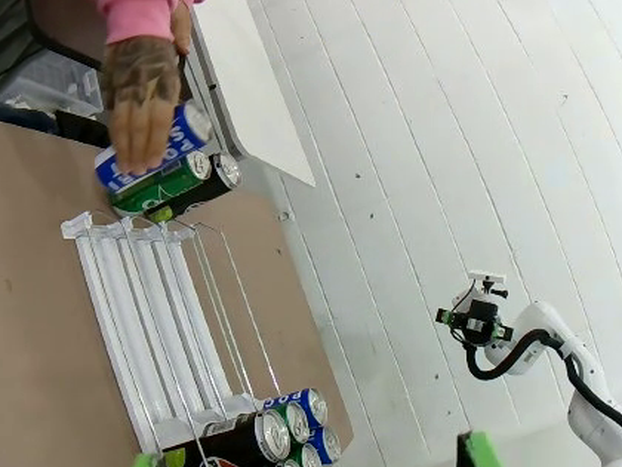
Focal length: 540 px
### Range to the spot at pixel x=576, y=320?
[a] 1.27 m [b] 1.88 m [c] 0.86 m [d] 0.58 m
b

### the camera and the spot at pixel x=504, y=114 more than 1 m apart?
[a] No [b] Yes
b

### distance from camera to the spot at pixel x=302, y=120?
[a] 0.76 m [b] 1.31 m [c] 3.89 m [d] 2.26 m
d

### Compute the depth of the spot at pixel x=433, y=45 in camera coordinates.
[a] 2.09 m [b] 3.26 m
a

